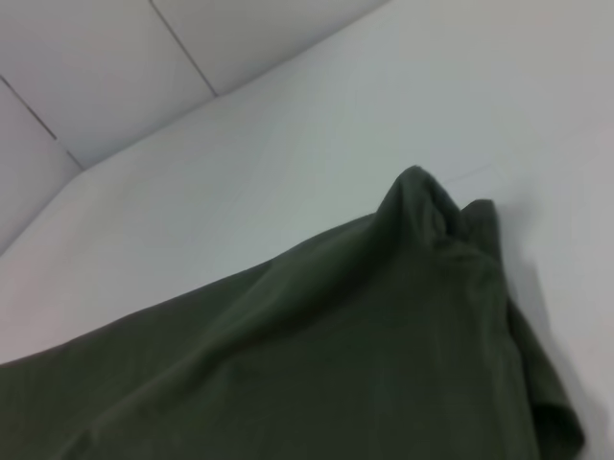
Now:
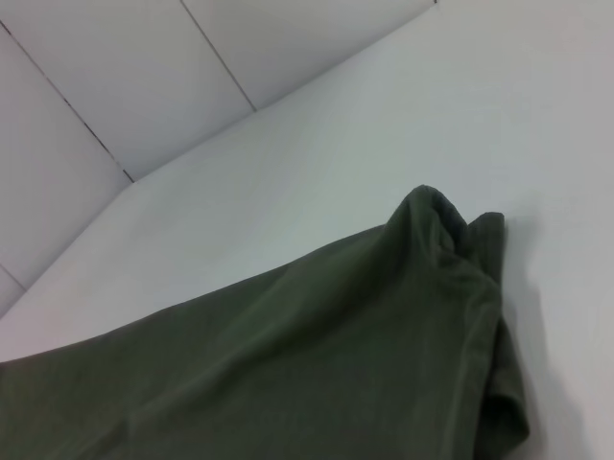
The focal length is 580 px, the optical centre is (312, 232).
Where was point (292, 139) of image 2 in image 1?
[259, 136]
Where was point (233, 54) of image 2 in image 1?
[192, 32]
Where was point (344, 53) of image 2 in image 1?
[315, 34]
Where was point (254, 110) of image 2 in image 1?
[216, 95]
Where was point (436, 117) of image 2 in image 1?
[427, 127]
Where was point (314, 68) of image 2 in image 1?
[281, 50]
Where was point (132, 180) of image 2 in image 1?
[82, 168]
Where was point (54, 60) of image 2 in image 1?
out of view
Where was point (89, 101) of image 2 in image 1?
[31, 81]
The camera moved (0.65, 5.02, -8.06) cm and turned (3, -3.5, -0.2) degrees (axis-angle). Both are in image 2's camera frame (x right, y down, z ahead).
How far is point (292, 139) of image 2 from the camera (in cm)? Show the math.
Match in image 1: (259, 136)
Lens distortion: small
Corrected for the turn = (259, 136) rotated by (-3, 3.5, 0.2) degrees = (295, 167)
Parallax in y = 167 − 139 = 28 px
Pixels from centre = 167 − 232 = -65 px
Depth = (focal length × move down − pixels from centre × move ahead) / parallax = (580 × 5.02 − (-65) × (-8.06)) / 28 = (2911.6 − 523.9) / 28 = 2387.7 / 28 = 85.3 cm
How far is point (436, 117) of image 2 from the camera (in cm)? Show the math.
Match in image 1: (427, 127)
Lens distortion: small
Corrected for the turn = (427, 127) rotated by (-3, 3.5, 0.2) degrees = (464, 157)
Parallax in y = 157 − 117 = 40 px
Pixels from centre = 157 − 232 = -75 px
Depth = (focal length × move down − pixels from centre × move ahead) / parallax = (580 × 5.02 − (-75) × (-8.06)) / 40 = (2911.6 − 604.5) / 40 = 2307.1 / 40 = 57.7 cm
